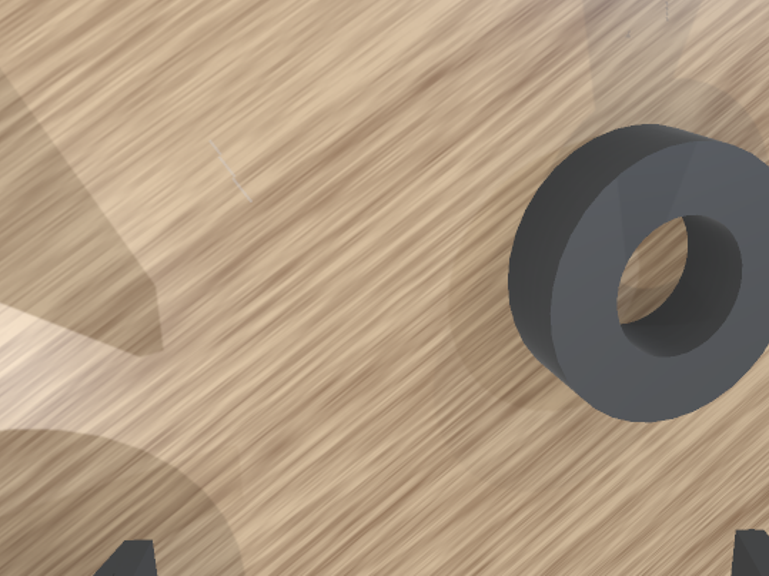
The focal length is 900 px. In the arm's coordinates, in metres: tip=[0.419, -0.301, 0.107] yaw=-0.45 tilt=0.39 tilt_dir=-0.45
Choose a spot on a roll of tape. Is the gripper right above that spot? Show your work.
Roll of tape: at (708, 297)
Where the gripper would land: (328, 383)
Offset right in the image ≈ 0.087 m
Offset up in the image ≈ 0.009 m
Image right, in the arm's axes = (cos(yaw), sin(yaw)) = (cos(-0.45), sin(-0.45)) = (0.900, -0.435)
Image up, in the arm's axes = (-sin(yaw), cos(yaw)) = (0.435, 0.900)
Move = offset right · image right + offset up · image up = 0.087 · (0.900, -0.435) + 0.009 · (0.435, 0.900) = (0.082, -0.030) m
Target = tip + move = (0.419, -0.301) + (0.082, -0.030) = (0.501, -0.331) m
Distance to move = √(0.082² + (-0.030)²) = 0.087 m
Lined up (within 0.02 m)? 0.087 ≥ 0.02, so no
